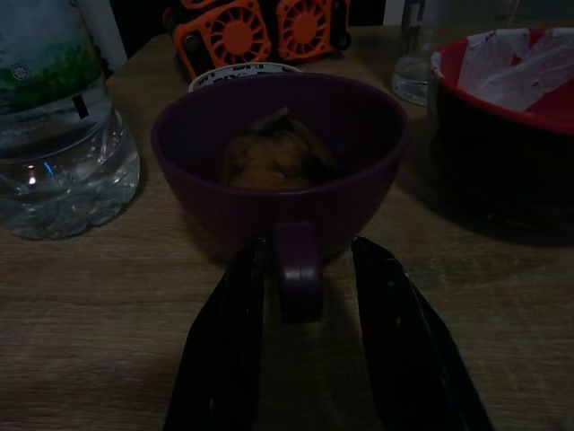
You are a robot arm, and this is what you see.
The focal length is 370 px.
From where this photo was taken, how far away is pixel (11, 251), in meters?

0.179

Please compute the straight-line distance between the brown food at pixel (274, 157) and pixel (124, 329). Give it in meters.

0.093

Looking at this photo, what's the depth of pixel (73, 234), in meters?

0.183

Compare pixel (537, 212) with pixel (313, 398): which one is closer to the camera?

pixel (313, 398)

How far are pixel (313, 398) and pixel (89, 153) from each other, in meters?

0.145

Say how far pixel (73, 234) is from pixel (119, 373). Give it in meters.

0.087

Would you say pixel (119, 373) or the brown food at pixel (274, 157) is farther from the camera?

brown food at pixel (274, 157)

Depth estimate for pixel (124, 329), please. Give it in meters.

0.142

